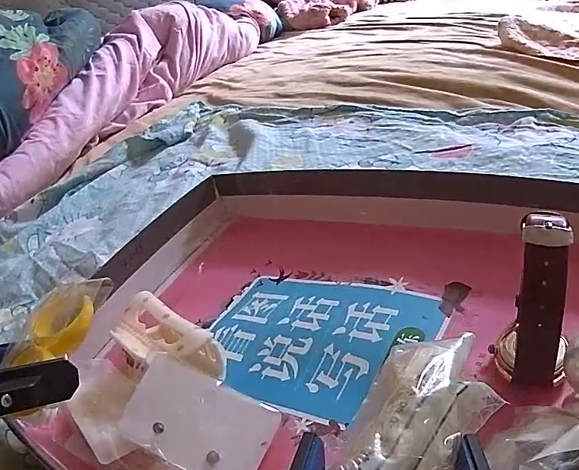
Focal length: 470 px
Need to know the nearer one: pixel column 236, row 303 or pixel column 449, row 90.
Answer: pixel column 236, row 303
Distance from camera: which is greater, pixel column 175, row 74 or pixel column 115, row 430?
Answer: pixel column 175, row 74
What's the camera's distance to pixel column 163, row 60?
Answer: 40.3 inches
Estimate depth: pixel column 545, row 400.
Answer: 5.9 inches
